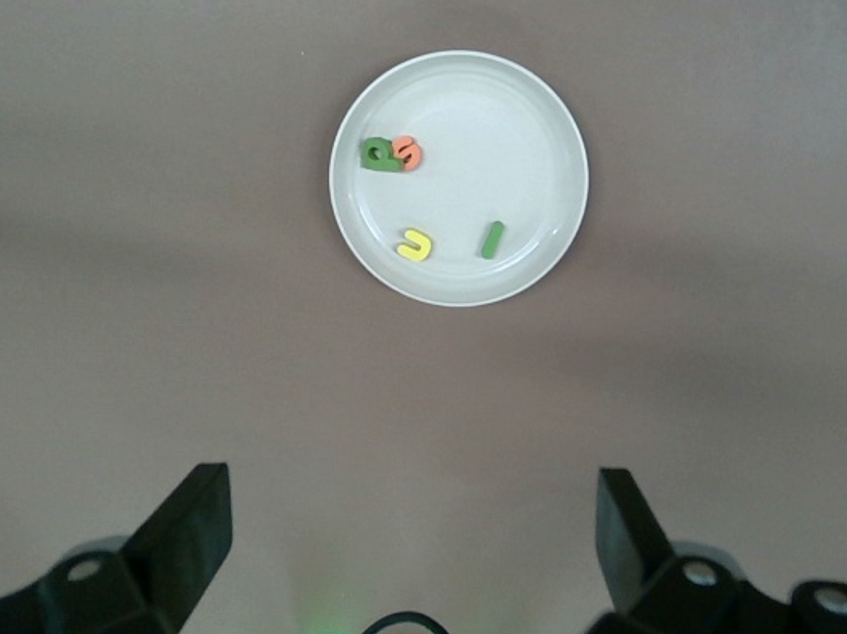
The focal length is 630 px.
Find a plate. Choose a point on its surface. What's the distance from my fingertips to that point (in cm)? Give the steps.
Where the fingertips would meet: at (419, 481), depth ~ 16.4 cm
Plate: at (497, 137), depth ~ 48.8 cm
Ahead = object depth - fingertip depth = 48.8 - 16.4 = 32.4 cm
Right of the fingertips ~ 4.0 cm
Down from the fingertips ~ -15.0 cm
Total distance = sqrt(ahead**2 + right**2 + down**2) = sqrt(32.4**2 + 4.0**2 + (-15.0)**2) = 35.9 cm
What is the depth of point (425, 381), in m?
0.55
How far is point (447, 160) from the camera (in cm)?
49.3
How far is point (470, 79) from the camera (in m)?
0.47
